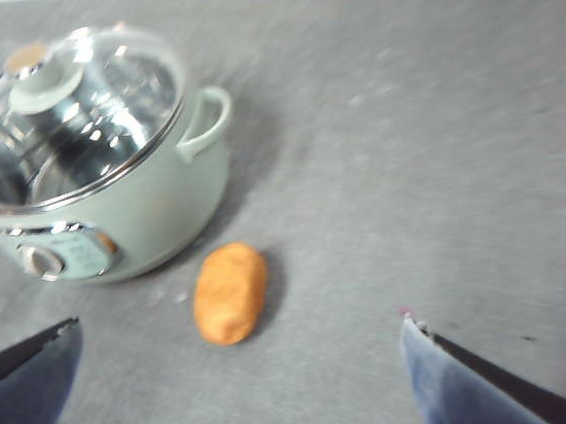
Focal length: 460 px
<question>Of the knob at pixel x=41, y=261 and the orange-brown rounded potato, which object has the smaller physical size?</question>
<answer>The knob.</answer>
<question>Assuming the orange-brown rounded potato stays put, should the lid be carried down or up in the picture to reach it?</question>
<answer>Down.</answer>
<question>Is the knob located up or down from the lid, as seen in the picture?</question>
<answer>Down.</answer>
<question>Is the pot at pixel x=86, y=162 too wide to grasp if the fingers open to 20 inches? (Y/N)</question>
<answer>N.</answer>
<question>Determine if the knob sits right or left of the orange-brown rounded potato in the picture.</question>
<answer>Left.</answer>
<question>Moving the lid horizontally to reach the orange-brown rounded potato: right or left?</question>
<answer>Right.</answer>
